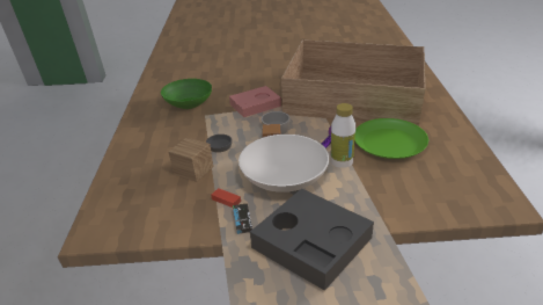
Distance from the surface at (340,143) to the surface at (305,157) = 8.5 centimetres
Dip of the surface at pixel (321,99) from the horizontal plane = 90°
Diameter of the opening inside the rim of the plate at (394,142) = 15.4 centimetres
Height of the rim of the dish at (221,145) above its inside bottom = 1.1 centimetres
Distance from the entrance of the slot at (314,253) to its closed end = 0.8 centimetres
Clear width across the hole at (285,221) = 4.3 centimetres
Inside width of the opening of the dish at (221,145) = 5.3 centimetres
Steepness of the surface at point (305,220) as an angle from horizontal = 1°
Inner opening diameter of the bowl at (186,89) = 12.2 centimetres
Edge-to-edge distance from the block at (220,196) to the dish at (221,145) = 13.7 centimetres
